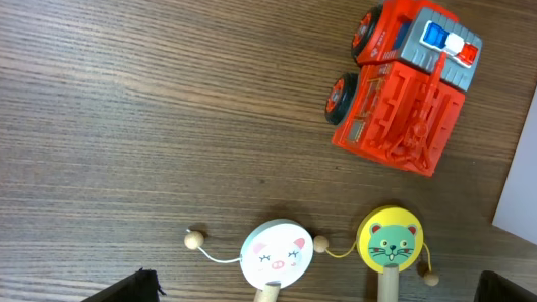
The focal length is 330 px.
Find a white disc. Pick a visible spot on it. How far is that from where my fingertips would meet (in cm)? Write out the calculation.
Where the fingertips would meet: pixel (315, 287), depth ≈ 9.5 cm
White disc: pixel (279, 245), depth ≈ 21.3 cm
Forward = object depth - fingertip depth = 21.3 - 9.5 = 11.8 cm
Right of the fingertips ≈ -2.5 cm
Down from the fingertips ≈ 1.5 cm
Distance = √(forward² + right² + down²) = √(11.8² + (-2.5)² + 1.5²) = 12.2 cm
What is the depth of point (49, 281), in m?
0.20
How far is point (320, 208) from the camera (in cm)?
23.3
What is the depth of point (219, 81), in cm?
20.4
